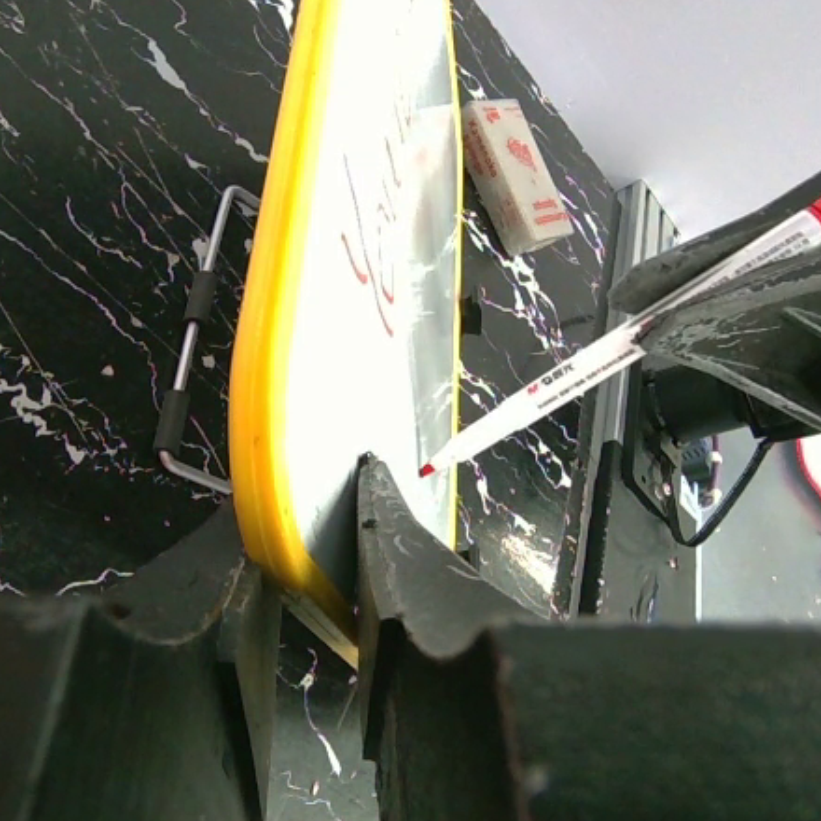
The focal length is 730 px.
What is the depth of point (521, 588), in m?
0.415
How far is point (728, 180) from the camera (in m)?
0.763
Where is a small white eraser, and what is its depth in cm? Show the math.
Position in the image: (515, 166)
Edges: (477, 101), (541, 246)
Size in the image = sqrt((541 - 477)^2 + (246 - 101)^2) = 158 px
Actual size: about 11.7 cm
Distance = focal length * actual size / size in the image = 730 * 11.7 / 158 = 54.1 cm
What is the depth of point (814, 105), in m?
0.686
